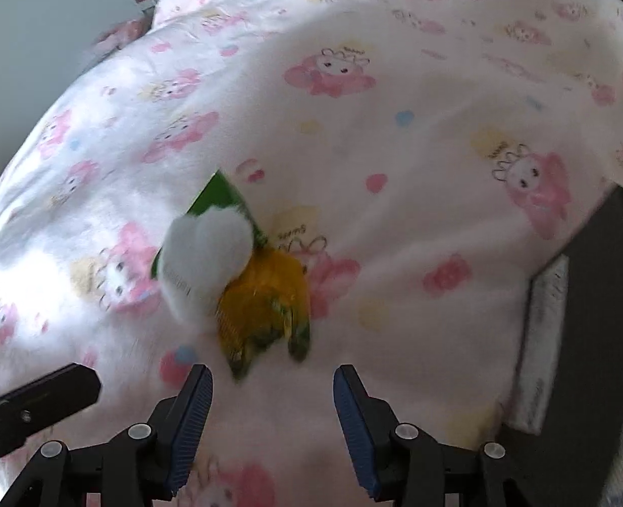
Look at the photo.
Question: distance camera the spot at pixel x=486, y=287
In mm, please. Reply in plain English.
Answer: It's roughly 175 mm from the lens.

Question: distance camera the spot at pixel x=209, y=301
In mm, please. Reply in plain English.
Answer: It's roughly 177 mm from the lens.

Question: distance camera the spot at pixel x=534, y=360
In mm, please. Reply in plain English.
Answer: It's roughly 141 mm from the lens.

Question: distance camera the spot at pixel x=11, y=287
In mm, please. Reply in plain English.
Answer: It's roughly 233 mm from the lens.

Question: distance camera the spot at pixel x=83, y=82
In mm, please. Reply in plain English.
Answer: It's roughly 343 mm from the lens.

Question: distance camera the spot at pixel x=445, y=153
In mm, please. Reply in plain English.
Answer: It's roughly 217 mm from the lens.

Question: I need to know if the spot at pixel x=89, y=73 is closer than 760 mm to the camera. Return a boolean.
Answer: True

